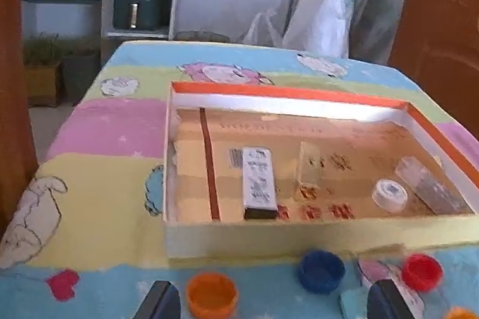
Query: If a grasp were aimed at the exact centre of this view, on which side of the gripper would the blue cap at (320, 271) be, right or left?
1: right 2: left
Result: 1: right
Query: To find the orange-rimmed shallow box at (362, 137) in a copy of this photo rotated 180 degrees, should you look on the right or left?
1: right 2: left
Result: 2: left
